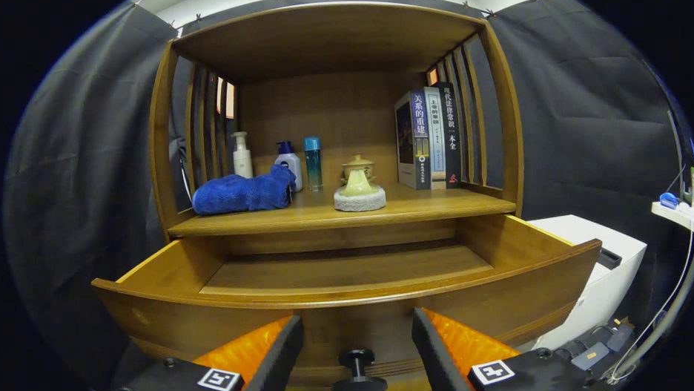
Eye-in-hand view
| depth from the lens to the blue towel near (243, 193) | 37.1 cm |
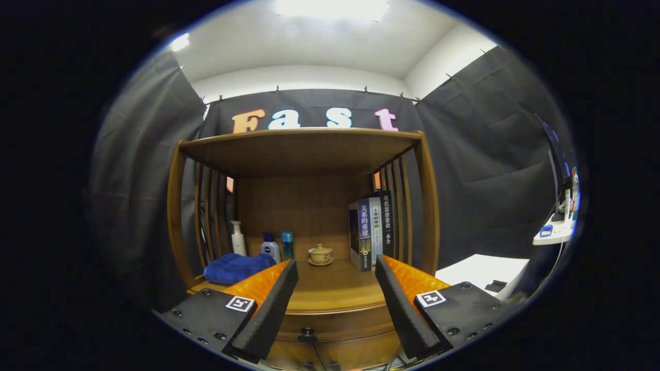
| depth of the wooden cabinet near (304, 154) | 41.2 cm |
